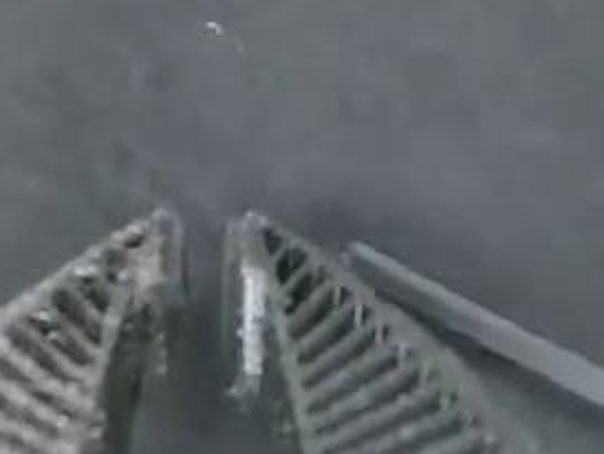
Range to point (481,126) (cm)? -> 14.2 cm.
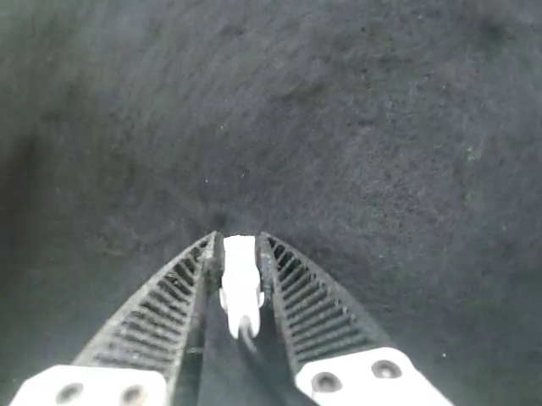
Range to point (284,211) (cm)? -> 13.7 cm.
